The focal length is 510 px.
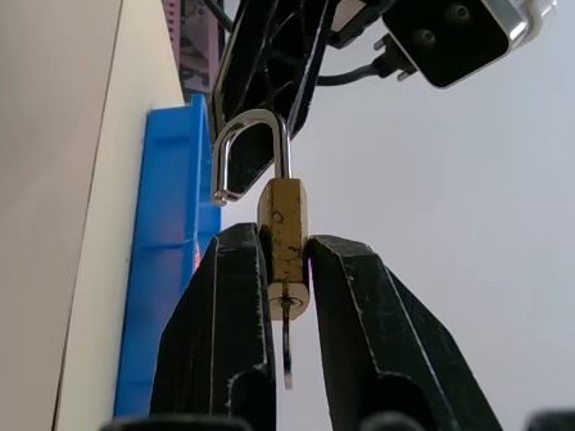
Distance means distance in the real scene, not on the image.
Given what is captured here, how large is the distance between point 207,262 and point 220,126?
52mm

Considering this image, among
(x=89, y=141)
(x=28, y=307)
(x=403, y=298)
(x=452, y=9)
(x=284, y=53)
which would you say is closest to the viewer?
(x=403, y=298)

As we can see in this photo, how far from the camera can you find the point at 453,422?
6.5cm

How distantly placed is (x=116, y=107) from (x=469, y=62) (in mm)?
291

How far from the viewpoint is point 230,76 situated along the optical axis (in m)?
0.126

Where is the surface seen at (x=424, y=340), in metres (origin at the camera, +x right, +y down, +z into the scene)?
(0.018, 0.017, 0.068)

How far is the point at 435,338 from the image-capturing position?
69 millimetres

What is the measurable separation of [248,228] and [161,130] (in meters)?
0.404

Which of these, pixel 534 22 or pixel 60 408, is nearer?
pixel 534 22

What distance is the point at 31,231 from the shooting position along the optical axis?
0.235 m

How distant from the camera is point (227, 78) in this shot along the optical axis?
126 mm

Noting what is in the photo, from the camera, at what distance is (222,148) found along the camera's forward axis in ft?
0.390

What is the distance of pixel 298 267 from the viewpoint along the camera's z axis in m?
0.099

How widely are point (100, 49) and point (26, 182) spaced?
0.544 ft

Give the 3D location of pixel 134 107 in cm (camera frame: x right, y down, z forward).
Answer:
(-14.0, -10.0, 45.4)

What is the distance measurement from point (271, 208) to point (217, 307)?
3.8 centimetres

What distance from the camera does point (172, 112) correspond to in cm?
48.9

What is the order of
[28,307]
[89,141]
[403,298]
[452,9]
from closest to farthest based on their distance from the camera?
[403,298]
[452,9]
[28,307]
[89,141]

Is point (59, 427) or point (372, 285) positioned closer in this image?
point (372, 285)

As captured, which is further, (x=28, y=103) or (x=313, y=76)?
(x=28, y=103)

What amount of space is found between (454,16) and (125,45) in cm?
32.5

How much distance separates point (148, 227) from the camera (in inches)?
16.96

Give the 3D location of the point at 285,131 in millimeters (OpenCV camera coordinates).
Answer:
(0, -20, 118)
